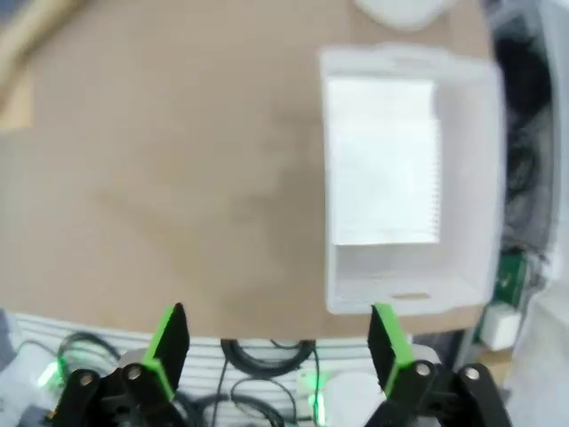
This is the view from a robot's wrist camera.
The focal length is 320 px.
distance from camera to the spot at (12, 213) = 42.1 cm.
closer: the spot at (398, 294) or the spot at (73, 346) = The spot at (398, 294).
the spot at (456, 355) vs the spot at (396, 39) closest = The spot at (396, 39).
